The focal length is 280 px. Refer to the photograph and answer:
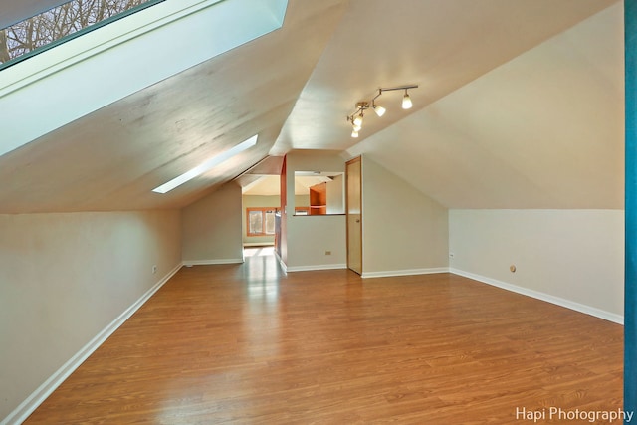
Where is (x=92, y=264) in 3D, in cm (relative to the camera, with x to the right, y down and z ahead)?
(-201, 46, 247)

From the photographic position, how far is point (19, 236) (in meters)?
1.67

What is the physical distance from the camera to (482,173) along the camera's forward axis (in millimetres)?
3562

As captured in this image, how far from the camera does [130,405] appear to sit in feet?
5.70

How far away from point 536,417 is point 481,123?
2398 millimetres

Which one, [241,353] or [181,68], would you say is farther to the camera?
[241,353]

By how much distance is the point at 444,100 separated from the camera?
2.70 metres

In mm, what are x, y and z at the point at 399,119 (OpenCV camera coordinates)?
(984, -1123, 3367)

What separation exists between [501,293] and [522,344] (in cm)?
166

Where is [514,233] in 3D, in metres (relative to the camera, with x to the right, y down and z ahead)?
(2.80, 0.30, 3.98)

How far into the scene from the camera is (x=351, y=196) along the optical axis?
5.45 metres

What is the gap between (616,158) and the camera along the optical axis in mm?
2287

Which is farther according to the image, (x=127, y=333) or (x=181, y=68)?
(x=127, y=333)

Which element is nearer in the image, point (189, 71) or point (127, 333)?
point (189, 71)

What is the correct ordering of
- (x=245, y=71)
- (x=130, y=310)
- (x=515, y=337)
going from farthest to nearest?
(x=130, y=310), (x=515, y=337), (x=245, y=71)

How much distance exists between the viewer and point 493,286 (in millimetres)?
4270

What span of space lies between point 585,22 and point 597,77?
0.44 metres

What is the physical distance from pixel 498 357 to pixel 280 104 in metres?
2.81

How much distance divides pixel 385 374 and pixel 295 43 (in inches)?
89.2

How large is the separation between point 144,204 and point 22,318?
6.57ft

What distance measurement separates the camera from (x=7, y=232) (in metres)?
1.58

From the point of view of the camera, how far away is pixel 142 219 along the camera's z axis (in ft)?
12.3

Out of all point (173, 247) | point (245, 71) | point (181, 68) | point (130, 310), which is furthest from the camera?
point (173, 247)
